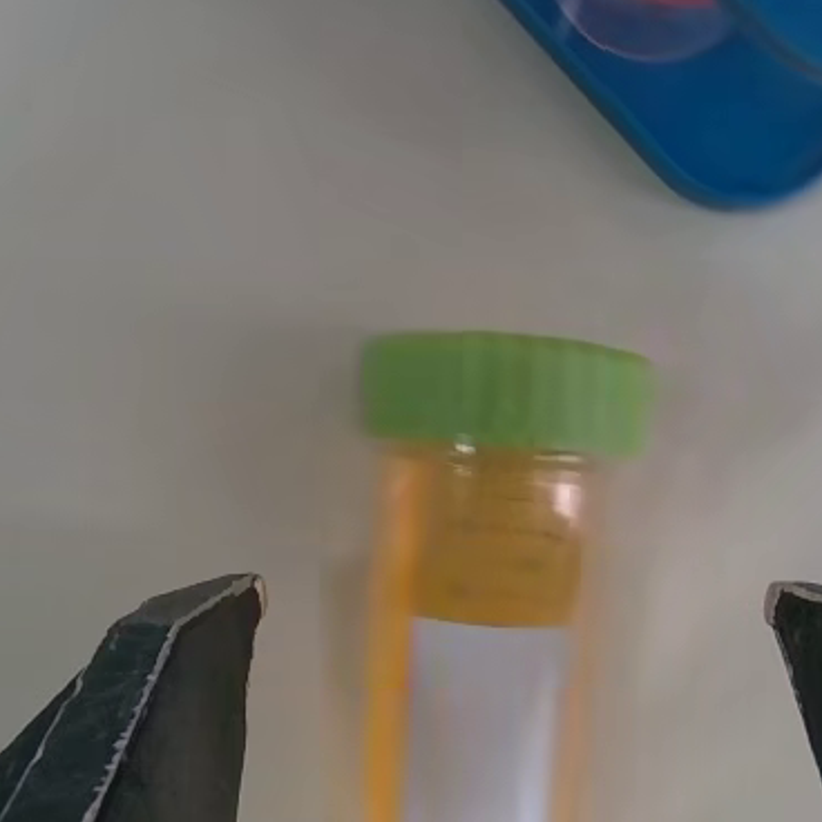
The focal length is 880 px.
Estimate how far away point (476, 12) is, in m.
0.138
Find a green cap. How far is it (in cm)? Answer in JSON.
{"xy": [514, 392], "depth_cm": 11.0}
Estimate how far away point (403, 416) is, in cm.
11.6
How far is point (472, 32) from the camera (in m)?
0.138
